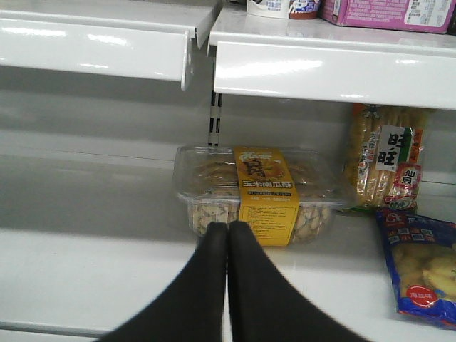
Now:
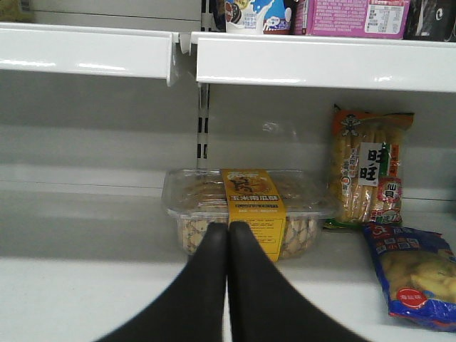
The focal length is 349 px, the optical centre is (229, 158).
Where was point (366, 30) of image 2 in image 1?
[406, 22]
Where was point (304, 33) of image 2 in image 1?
[335, 20]
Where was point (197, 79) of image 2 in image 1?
[215, 89]
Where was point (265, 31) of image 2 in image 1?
[291, 14]
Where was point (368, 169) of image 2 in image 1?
[387, 154]
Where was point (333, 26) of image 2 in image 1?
[369, 15]
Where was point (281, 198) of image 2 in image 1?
[294, 185]
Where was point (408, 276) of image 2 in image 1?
[420, 272]
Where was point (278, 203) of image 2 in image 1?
[292, 191]
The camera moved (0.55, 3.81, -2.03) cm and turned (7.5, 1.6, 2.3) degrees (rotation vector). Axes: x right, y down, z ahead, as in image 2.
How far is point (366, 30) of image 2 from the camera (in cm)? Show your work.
Match in image 1: (406, 22)
Lens distortion: small
Without the rotation = (406, 22) rotated by (-7.5, -1.6, -2.3) degrees = (383, 67)
Parallax in y = 67 - 30 = 37 px
Pixels from centre = 67 - 158 = -91 px
Depth = (focal length × move down - pixels from centre × move ahead) / parallax = (349 × 3.81 - (-91) × (-2.03)) / 37 = (1329.69 - 184.73) / 37 = 1144.96 / 37 = 30.9 cm
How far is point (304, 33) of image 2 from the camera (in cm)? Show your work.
Match in image 1: (335, 20)
Lens distortion: small
Without the rotation = (335, 20) rotated by (-7.5, -1.6, -2.3) degrees = (316, 68)
Parallax in y = 68 - 33 = 35 px
Pixels from centre = 68 - 158 = -90 px
Depth = (focal length × move down - pixels from centre × move ahead) / parallax = (349 × 3.81 - (-90) × (-2.03)) / 35 = (1329.69 - 182.7) / 35 = 1146.99 / 35 = 32.8 cm
